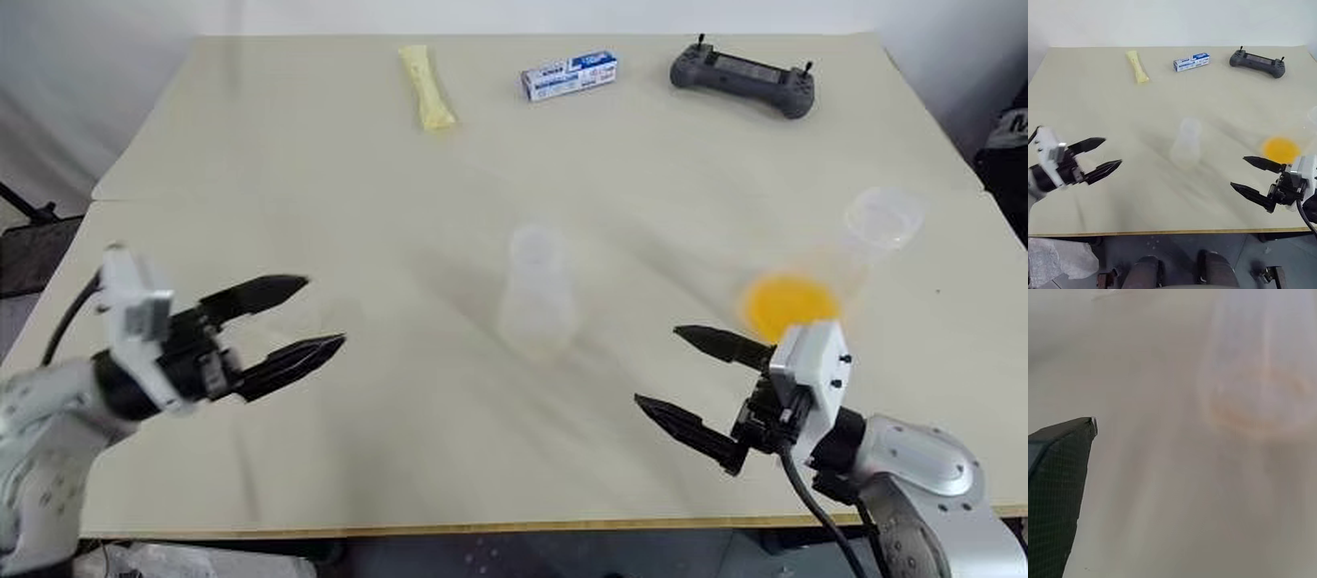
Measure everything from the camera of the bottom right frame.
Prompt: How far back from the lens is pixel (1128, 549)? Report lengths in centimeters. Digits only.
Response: 19.1

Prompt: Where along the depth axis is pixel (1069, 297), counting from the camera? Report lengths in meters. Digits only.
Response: 0.417

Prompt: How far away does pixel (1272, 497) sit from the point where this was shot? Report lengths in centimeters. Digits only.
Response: 20.1

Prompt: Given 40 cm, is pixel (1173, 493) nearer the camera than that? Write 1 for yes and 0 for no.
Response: 1

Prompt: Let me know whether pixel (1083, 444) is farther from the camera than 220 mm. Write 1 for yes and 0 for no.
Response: 0

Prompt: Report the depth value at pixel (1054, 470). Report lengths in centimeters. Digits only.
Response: 7.7

